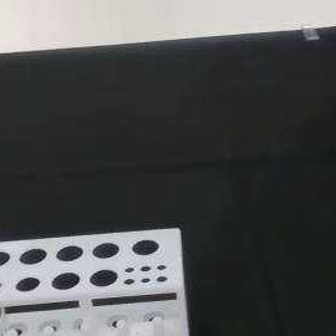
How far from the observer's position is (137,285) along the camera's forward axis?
575 mm

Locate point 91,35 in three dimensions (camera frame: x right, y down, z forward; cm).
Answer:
(-29.2, -51.0, 296.0)

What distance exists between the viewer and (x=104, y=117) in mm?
965

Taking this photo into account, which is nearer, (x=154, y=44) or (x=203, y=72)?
(x=203, y=72)

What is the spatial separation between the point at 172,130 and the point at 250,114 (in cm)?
10.2

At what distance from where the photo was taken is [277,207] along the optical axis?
78.6cm

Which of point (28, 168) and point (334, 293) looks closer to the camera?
point (334, 293)

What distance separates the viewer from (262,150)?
87.9 cm

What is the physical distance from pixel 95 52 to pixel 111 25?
1946 millimetres

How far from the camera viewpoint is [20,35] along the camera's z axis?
2.992 metres

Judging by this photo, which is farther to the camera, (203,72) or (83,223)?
(203,72)

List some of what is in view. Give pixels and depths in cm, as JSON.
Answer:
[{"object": "rack", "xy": [38, 324], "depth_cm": 64.2}]

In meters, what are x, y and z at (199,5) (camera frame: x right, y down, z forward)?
(0.131, -0.668, 3.132)

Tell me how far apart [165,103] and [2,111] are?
208mm

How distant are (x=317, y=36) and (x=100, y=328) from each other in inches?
26.48

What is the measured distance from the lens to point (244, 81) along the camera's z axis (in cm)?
102.0

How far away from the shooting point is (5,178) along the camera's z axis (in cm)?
86.7

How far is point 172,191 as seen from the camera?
824 mm
